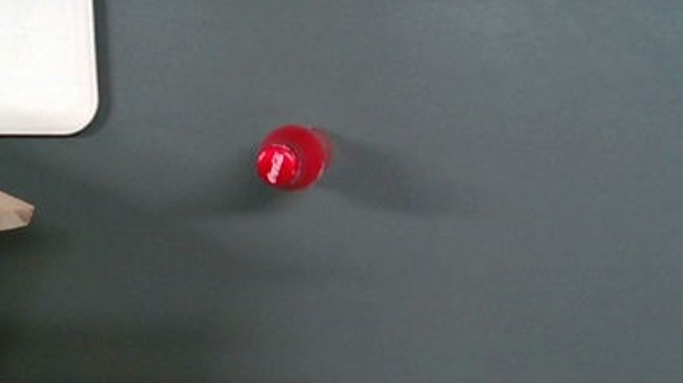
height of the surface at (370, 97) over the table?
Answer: Approx. 0.0 cm
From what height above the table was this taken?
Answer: Approx. 62.5 cm
